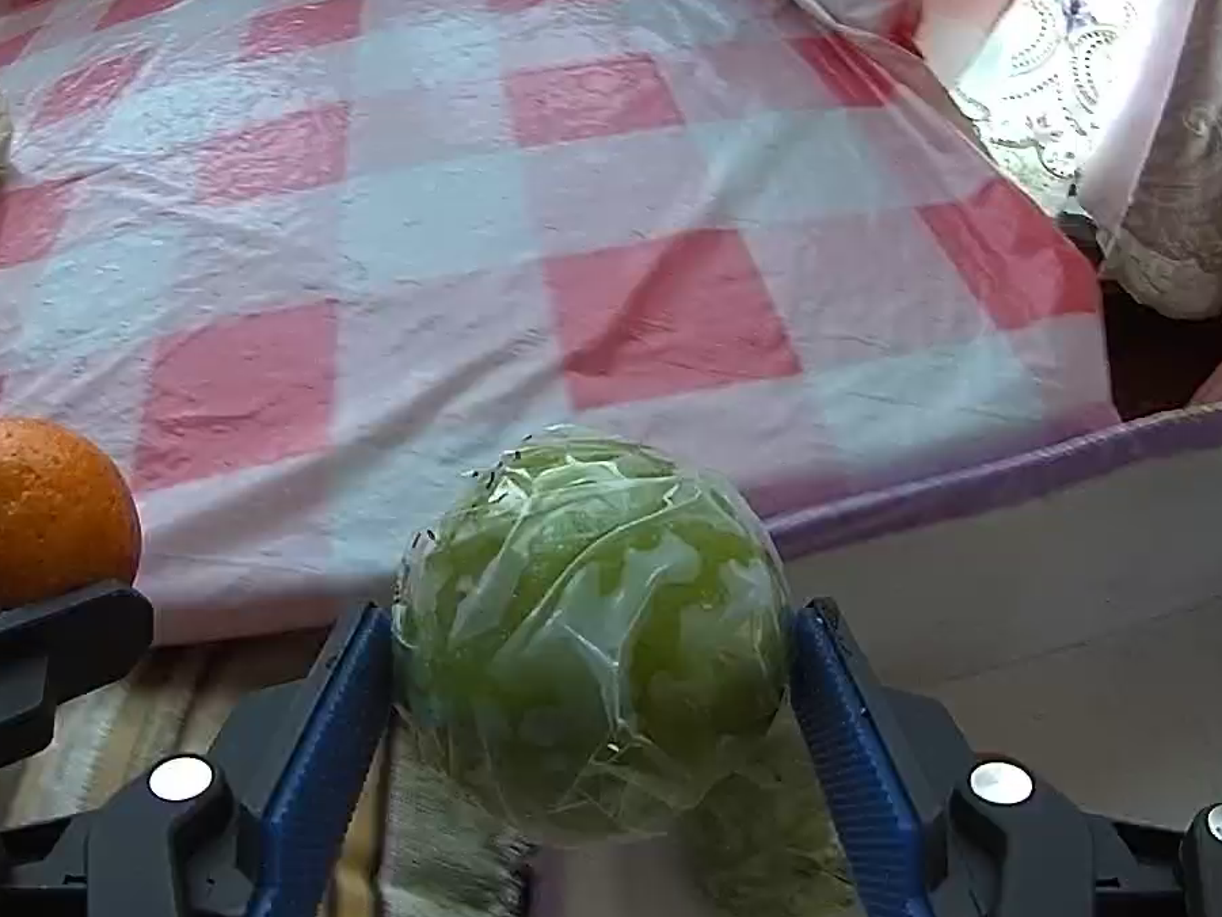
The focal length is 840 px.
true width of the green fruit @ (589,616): 0.052 meters
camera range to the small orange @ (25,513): 0.098 meters
